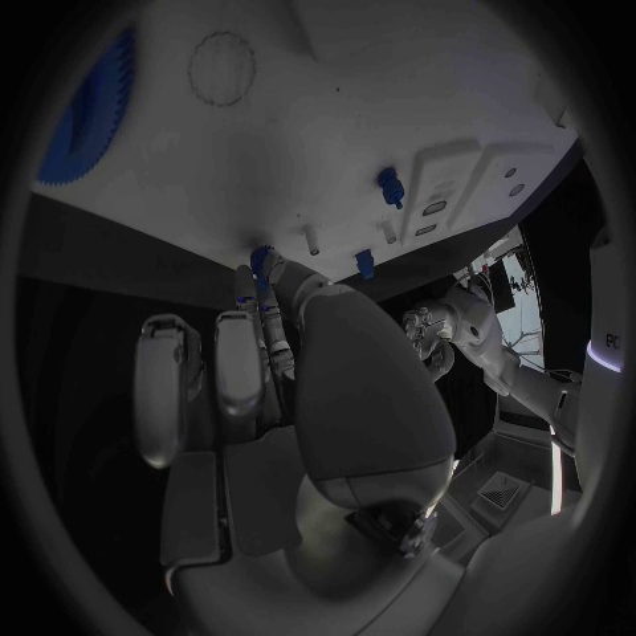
**Question:** Tell me the distance from the camera to pixel (x=394, y=146).
**Answer:** 8.0 centimeters

**Question:** what depth is pixel (x=248, y=217) at
**Answer:** 10.6 centimeters

**Question:** What depth would a depth sensor at the camera report for pixel (x=329, y=203)?
**Answer:** 11.8 centimeters

**Question:** Need depth of pixel (x=323, y=248) from the camera.
**Answer:** 17.8 centimeters

**Question:** How far is pixel (x=468, y=237) away from pixel (x=323, y=248)?
**Answer:** 27.9 centimeters

